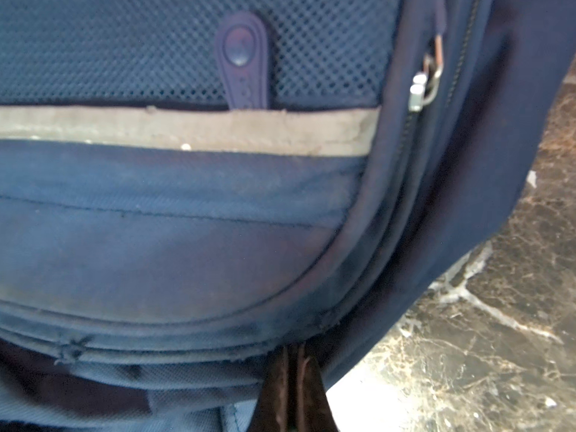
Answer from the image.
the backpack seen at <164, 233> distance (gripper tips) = 0.06 m
